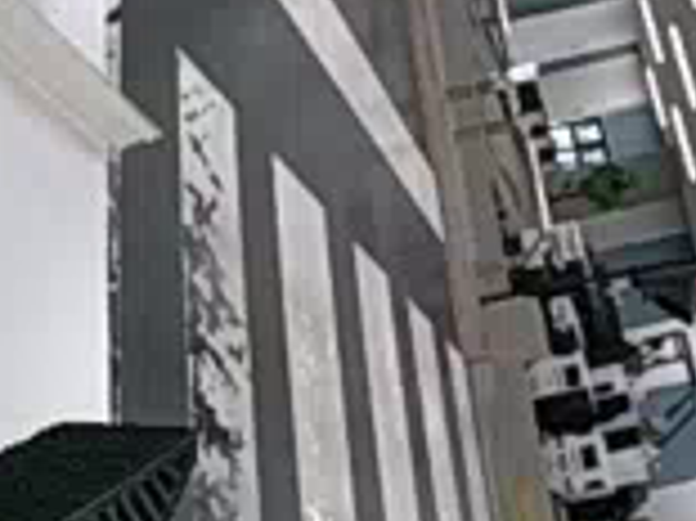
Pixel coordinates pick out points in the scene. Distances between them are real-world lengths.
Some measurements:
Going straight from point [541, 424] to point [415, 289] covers 4.34 metres.
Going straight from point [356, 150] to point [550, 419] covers 5.28 metres.
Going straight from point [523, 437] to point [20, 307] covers 7.37 metres.
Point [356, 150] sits 4.93 metres from the camera.
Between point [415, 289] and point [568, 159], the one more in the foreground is point [415, 289].
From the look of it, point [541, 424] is 9.44 metres from the camera.
